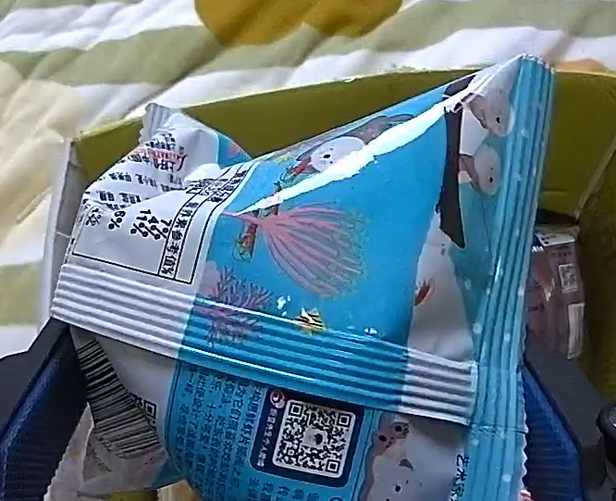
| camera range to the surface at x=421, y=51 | 22.7 inches. |
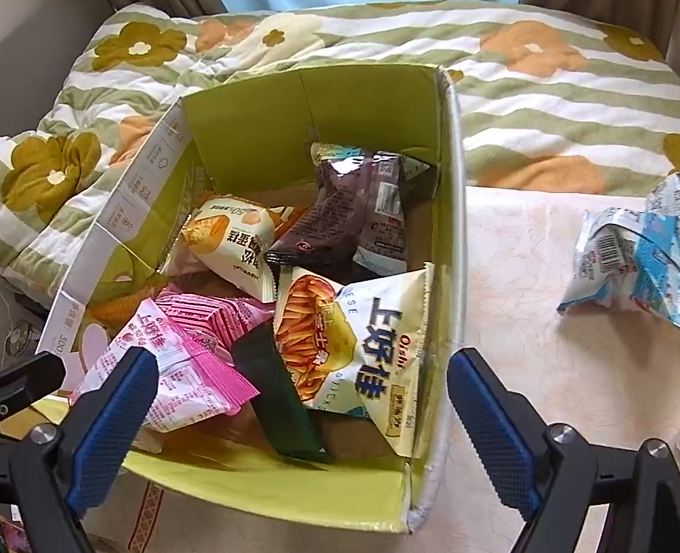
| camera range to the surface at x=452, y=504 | 8.8 inches. |
